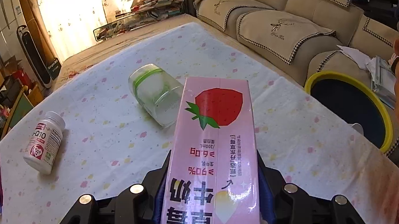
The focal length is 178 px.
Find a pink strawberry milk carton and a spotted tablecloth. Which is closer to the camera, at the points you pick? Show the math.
Pink strawberry milk carton: at (212, 167), depth ~ 9.0 cm
Spotted tablecloth: at (111, 129), depth ~ 21.0 cm
Depths: 9.0 < 21.0
Closer to the camera: pink strawberry milk carton
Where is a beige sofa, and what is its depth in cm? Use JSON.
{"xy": [285, 31], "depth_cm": 99.8}
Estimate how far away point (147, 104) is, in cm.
19.1
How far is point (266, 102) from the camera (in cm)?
23.1
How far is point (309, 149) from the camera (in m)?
0.181
